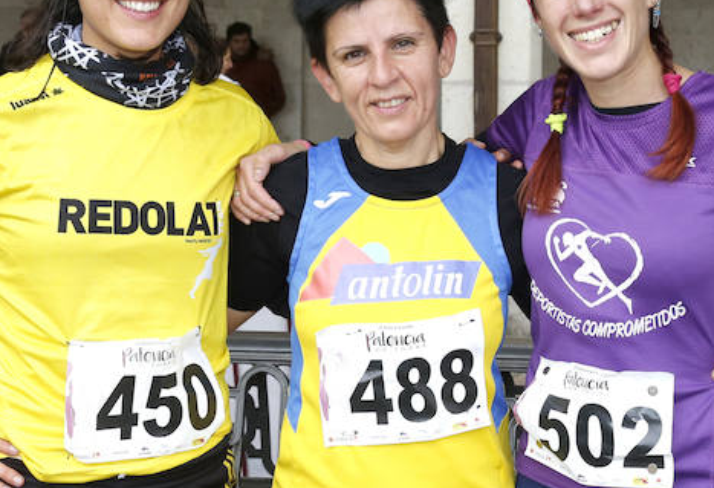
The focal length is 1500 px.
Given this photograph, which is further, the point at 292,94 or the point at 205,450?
the point at 292,94

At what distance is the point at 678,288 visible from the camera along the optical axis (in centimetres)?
242

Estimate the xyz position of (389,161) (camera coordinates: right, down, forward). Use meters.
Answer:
(0.06, -0.15, 2.66)

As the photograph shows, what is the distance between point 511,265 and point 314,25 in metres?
0.56

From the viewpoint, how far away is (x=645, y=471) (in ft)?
8.07

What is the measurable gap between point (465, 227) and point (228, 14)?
12.2 metres

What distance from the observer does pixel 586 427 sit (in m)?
2.48

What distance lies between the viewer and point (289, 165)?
271 cm

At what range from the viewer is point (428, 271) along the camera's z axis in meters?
2.55

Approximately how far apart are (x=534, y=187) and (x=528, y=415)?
39 centimetres

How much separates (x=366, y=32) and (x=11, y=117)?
63 centimetres

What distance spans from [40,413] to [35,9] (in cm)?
76

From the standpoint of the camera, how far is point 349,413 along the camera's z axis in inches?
99.4

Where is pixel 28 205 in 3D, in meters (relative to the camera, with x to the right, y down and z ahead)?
(-0.56, -0.07, 2.55)

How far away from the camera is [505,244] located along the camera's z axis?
262 cm

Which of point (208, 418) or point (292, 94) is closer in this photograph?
point (208, 418)

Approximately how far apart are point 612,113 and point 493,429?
579 millimetres

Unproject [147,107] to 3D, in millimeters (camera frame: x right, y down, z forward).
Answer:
(-370, -241, 2644)

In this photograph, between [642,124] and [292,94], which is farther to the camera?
[292,94]

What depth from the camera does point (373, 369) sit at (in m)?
2.52

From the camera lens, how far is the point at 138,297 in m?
2.56
